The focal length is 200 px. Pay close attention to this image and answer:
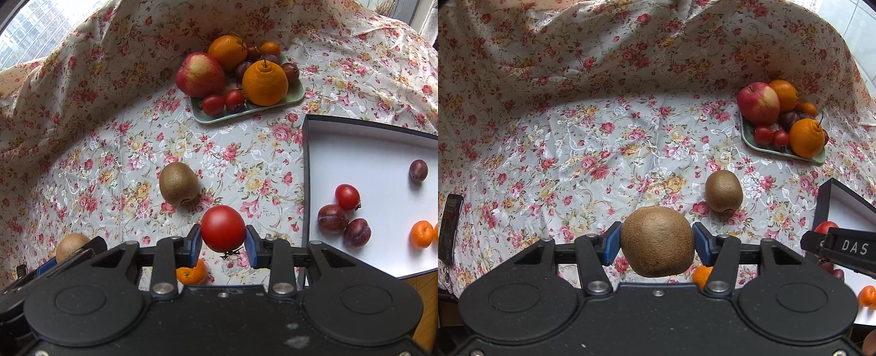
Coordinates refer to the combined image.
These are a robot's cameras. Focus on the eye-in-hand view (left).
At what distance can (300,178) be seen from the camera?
259mm

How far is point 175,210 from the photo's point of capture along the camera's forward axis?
0.278m

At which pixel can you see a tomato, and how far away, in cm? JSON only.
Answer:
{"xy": [223, 228], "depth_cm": 11.9}

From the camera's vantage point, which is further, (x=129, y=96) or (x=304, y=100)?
(x=129, y=96)

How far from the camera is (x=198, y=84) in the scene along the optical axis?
0.888 ft

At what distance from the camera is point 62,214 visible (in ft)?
1.038

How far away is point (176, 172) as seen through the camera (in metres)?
0.249

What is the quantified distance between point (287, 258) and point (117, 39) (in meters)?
0.382

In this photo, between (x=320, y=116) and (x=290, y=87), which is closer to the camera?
(x=320, y=116)

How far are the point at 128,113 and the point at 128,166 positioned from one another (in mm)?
118

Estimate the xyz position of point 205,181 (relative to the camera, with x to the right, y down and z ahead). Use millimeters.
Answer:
(-27, 2, 282)

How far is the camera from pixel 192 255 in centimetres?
9.4

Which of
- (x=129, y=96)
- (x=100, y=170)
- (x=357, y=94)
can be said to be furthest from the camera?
(x=129, y=96)

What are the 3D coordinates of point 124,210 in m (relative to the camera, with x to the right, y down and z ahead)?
(-0.157, 0.047, 0.291)

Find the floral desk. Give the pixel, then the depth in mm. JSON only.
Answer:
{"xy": [110, 153], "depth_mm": 331}

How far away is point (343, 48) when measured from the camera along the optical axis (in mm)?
298

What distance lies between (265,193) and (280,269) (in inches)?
7.84

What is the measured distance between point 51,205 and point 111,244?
0.697ft

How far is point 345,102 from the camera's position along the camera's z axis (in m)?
0.275

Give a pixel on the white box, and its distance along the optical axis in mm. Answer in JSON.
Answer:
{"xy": [356, 153], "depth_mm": 249}
